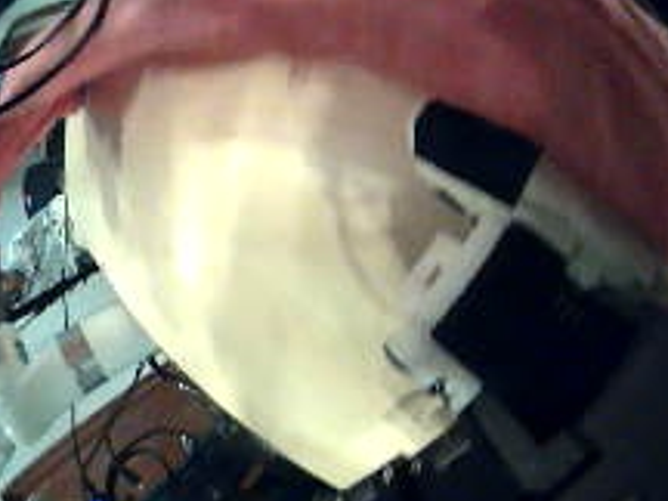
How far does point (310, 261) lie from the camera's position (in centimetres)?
8.9

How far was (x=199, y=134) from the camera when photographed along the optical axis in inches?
3.83

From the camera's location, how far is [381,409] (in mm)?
95

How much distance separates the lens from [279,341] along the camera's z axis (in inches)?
4.40

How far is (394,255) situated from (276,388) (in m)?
0.115

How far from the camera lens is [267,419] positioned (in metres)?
0.151

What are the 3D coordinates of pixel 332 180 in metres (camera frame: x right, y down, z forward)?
(0.000, -0.023, 0.076)

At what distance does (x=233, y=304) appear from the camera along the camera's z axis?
0.395 ft

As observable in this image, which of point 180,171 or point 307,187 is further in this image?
point 180,171

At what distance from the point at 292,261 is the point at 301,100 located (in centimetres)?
6.0

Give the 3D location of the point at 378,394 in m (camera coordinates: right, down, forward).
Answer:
(0.021, 0.065, 0.093)

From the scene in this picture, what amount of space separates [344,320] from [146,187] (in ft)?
0.519

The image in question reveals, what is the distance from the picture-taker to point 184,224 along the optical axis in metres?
0.122

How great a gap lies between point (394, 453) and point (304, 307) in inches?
4.05

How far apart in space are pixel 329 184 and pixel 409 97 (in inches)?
1.44

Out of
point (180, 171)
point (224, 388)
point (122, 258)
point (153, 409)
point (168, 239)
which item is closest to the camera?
point (180, 171)

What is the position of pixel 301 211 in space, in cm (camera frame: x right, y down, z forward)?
(-1.2, -1.4, 8.5)

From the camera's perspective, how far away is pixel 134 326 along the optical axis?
0.255m

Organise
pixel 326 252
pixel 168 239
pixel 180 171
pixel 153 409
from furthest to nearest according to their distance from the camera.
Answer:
pixel 153 409
pixel 168 239
pixel 180 171
pixel 326 252

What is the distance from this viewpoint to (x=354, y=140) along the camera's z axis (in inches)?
2.74

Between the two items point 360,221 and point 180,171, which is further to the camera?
point 180,171

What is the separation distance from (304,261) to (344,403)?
78 mm

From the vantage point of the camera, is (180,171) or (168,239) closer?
(180,171)
